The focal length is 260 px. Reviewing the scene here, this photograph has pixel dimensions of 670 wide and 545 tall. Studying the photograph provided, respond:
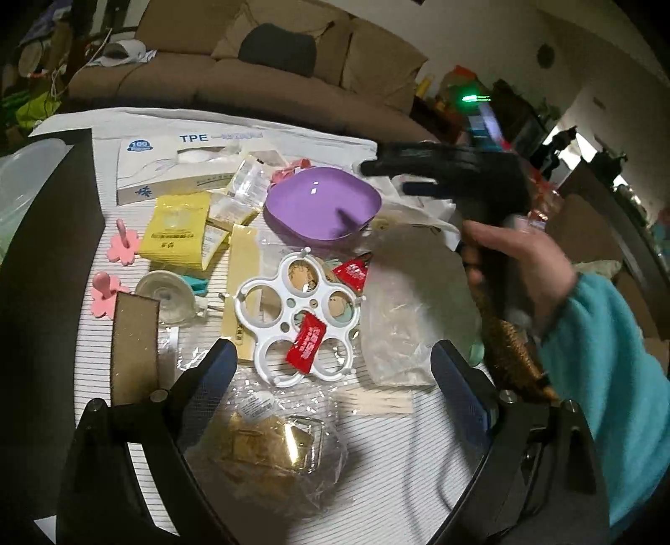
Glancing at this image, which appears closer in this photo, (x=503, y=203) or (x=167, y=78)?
(x=503, y=203)

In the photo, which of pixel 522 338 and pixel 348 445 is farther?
pixel 522 338

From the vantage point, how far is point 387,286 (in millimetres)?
264

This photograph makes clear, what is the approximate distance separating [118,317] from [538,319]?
10.47 inches

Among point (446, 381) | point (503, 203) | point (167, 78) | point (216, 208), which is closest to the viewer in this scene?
point (446, 381)

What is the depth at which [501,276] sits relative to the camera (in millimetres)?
176

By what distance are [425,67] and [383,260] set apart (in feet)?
6.578

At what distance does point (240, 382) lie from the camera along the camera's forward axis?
174mm

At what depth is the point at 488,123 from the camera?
0.514 ft

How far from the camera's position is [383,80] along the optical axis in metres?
1.200

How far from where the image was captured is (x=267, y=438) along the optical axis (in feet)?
0.516

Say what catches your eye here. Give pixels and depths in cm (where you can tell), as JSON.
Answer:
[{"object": "glove box", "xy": [176, 167], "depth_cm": 26.9}, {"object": "yellow packet", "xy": [176, 227], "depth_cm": 19.1}, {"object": "purple bowl", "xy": [322, 201], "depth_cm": 32.2}, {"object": "red sachet", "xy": [307, 341], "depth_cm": 19.5}, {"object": "suction cup", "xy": [168, 293], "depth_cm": 16.7}, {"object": "teal sleeve", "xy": [607, 356]}]

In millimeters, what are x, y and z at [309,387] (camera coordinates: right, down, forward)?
(-20, 96, 197)

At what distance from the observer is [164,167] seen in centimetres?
25.8

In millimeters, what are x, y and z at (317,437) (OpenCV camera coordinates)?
(-12, 134, 176)

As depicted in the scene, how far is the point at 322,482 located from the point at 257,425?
0.072m

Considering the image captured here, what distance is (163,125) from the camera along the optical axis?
0.331 meters

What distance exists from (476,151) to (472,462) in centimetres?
32.0
